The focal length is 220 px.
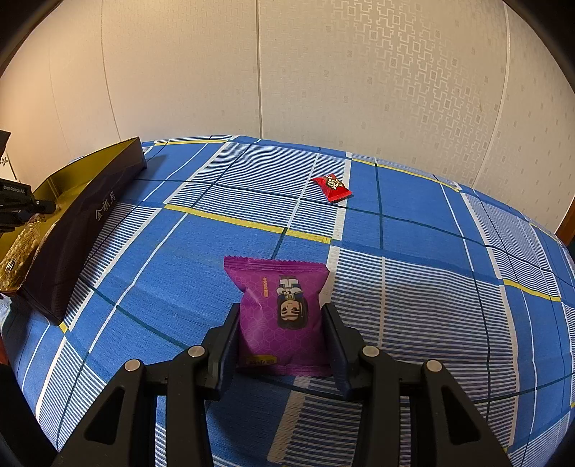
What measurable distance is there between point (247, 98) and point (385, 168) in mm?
239

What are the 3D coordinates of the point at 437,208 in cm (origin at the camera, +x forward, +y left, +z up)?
(20.0, -17.0, 4.7)

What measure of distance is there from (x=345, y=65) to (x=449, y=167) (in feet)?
0.757

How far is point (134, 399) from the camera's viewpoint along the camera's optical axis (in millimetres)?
46

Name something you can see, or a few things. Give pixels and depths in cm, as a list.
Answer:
- small red wrapped sweet (332, 187): 20.3 cm

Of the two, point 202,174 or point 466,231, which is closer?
point 466,231

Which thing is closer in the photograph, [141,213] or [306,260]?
[306,260]

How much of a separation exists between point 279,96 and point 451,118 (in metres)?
0.272

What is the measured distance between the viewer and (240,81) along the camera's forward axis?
0.885 ft

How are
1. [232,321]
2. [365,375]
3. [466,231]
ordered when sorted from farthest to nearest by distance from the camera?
1. [466,231]
2. [232,321]
3. [365,375]

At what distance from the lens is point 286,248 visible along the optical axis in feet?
0.528

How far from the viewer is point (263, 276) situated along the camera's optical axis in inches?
4.13

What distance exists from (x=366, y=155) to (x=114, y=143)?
59.8 cm

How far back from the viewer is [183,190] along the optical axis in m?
0.216

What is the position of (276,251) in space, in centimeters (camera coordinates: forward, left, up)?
(16.0, 0.6, -0.1)

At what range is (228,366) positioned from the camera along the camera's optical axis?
7.7 centimetres

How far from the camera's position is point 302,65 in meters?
0.234

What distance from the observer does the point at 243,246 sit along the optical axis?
0.162m
